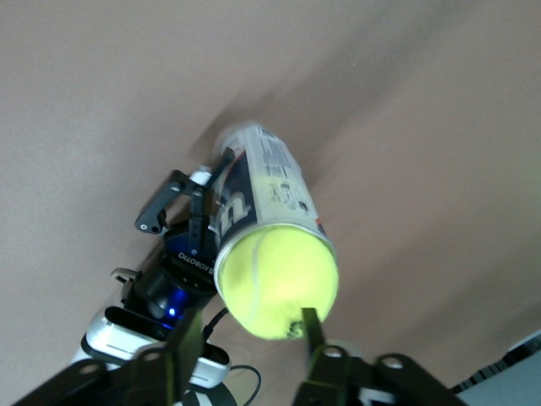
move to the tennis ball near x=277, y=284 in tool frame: Right: 1.4 centimetres, up: 1.5 centimetres and forward: 1.3 centimetres.
